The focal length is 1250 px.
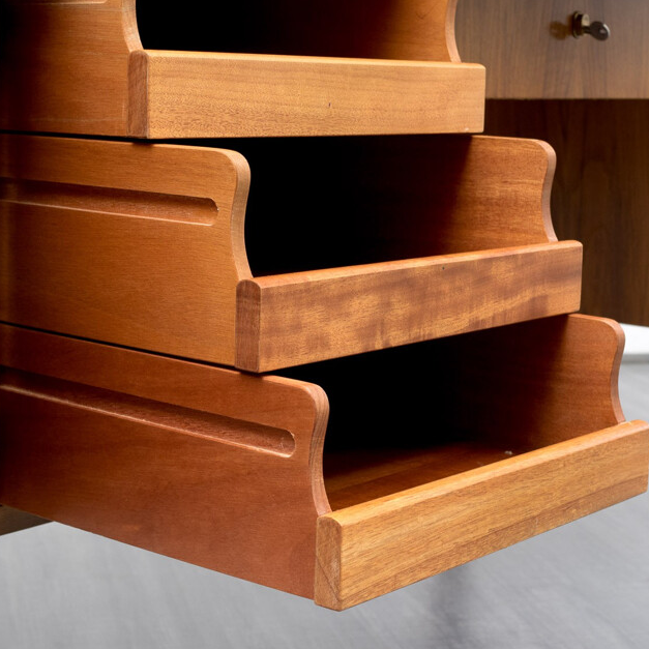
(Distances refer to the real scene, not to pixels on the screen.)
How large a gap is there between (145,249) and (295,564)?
0.23m

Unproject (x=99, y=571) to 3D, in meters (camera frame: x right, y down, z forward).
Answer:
(-0.33, 0.36, 1.87)

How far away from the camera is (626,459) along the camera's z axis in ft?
3.33

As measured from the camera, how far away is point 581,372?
1.07 m

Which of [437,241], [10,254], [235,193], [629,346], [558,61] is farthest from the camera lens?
[629,346]

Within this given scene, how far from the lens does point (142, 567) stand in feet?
6.19

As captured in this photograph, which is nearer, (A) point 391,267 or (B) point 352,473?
(A) point 391,267

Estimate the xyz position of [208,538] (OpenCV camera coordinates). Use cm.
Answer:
(-8, 14, 83)

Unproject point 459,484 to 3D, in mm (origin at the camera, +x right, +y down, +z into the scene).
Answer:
(91, 108, 847)

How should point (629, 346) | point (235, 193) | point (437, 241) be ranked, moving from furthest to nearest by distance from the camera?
point (629, 346) > point (437, 241) > point (235, 193)

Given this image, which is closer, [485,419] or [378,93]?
[378,93]

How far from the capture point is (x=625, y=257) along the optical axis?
1.72 m

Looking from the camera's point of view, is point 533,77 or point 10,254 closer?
point 10,254

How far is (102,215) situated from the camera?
850 millimetres

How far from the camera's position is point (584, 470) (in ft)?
3.18

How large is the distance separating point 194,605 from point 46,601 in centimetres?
21

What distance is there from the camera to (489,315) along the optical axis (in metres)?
0.98

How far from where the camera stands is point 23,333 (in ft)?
3.05

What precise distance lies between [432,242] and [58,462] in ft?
1.33

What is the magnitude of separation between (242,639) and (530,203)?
831mm

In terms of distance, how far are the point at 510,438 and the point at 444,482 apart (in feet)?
1.02

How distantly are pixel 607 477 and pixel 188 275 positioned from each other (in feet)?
1.30

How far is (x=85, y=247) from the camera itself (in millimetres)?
868
